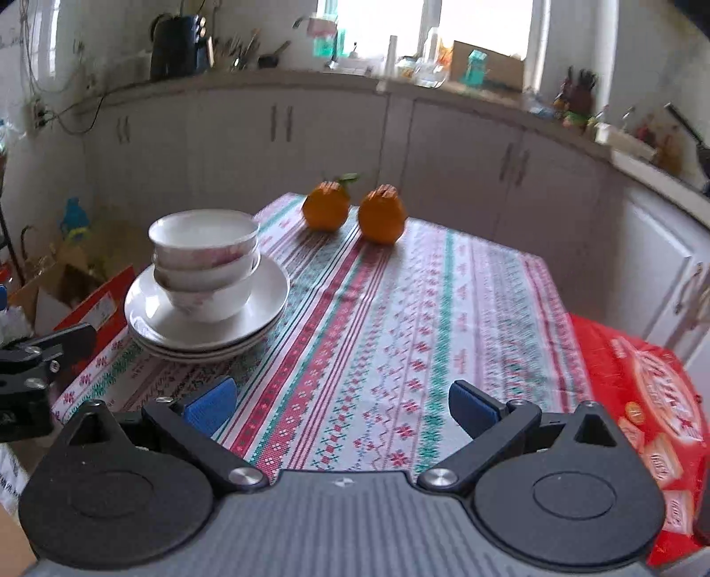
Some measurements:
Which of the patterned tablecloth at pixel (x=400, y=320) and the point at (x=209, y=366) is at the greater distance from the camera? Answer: The patterned tablecloth at pixel (x=400, y=320).
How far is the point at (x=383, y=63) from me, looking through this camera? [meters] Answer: 1.202 meters.
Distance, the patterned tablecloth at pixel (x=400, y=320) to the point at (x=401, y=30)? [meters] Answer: 1.547 meters.
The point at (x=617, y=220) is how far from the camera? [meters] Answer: 0.788 meters.
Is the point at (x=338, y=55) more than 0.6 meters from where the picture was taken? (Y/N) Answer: Y.
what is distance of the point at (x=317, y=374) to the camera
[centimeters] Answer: 31.4 centimeters.
